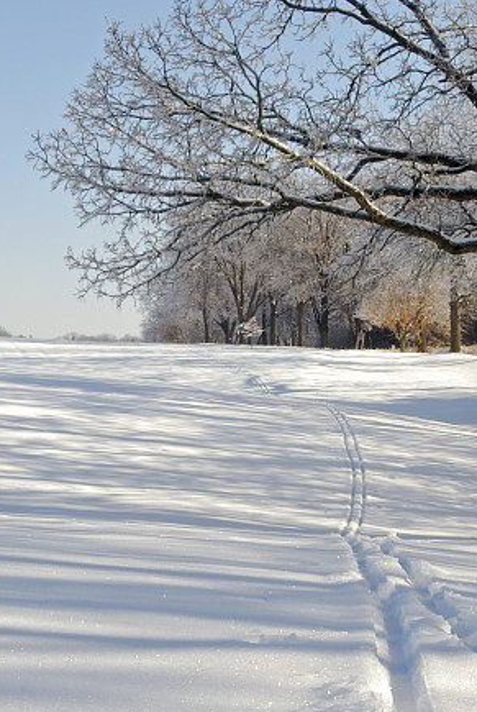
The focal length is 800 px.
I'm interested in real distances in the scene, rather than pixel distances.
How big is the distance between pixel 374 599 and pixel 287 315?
56425 millimetres

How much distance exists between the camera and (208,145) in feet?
25.5

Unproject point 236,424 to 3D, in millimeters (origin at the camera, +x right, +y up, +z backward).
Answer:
(-19, -1216, -14260)

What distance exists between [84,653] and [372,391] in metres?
20.4

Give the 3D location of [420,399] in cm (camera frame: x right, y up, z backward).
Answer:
(516, -123, -2227)

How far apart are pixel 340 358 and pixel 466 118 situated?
67.6 ft

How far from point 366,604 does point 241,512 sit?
3302 mm

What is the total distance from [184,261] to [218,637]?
17.9 ft

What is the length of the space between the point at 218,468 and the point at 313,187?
3767 mm

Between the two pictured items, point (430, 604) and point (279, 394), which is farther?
point (279, 394)

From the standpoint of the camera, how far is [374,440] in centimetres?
1453

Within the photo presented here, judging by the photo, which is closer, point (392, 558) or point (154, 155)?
point (392, 558)

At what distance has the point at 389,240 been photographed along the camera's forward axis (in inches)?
360

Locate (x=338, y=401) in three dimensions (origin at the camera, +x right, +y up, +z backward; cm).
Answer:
(259, -117, -2045)

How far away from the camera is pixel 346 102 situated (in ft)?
25.8

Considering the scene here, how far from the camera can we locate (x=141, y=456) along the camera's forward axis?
10.2m

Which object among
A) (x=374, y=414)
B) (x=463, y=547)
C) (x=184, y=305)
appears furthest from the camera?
(x=184, y=305)

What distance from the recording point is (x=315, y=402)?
19315 millimetres

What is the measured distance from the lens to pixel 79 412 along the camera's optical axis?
13239mm

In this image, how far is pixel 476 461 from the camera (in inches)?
535

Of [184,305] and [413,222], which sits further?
[184,305]

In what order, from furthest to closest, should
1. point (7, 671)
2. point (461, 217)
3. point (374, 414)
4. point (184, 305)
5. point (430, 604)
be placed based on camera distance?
point (184, 305), point (374, 414), point (461, 217), point (430, 604), point (7, 671)

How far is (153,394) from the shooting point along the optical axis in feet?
55.3
